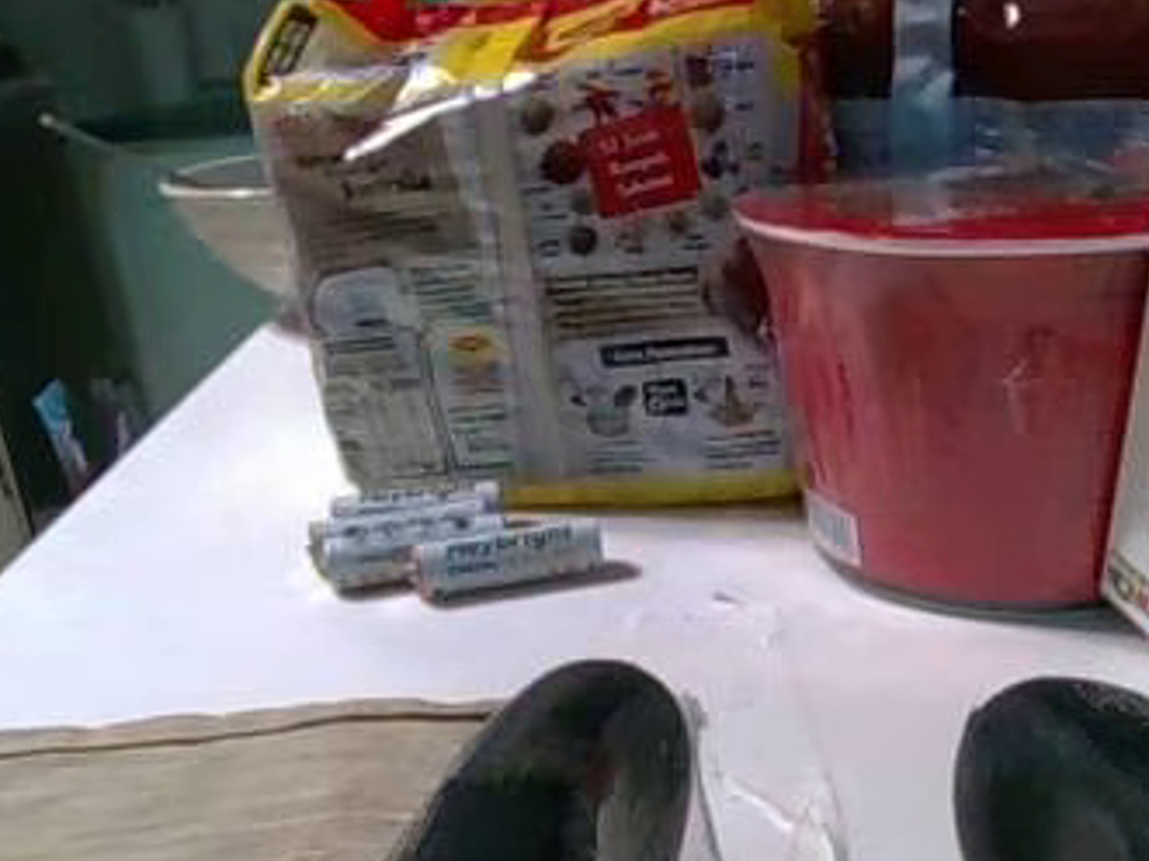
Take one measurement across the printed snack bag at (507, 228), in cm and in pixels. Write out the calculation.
Physical size ≈ 14.8 cm
Edge pixels: (300, 276), (817, 157)
Size in the image = √((817 − 300)² + (276 − 157)²) = 531 px
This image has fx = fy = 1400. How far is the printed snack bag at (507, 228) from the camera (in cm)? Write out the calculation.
Depth = focal length × physical size / size in the image = 1400 × 14.8 / 531 = 39.0 cm
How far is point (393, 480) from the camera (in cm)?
41.4
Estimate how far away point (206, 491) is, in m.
0.448
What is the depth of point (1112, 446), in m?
0.294
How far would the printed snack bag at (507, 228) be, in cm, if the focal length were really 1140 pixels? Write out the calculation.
Depth = focal length × physical size / size in the image = 1140 × 14.8 / 531 = 31.8 cm
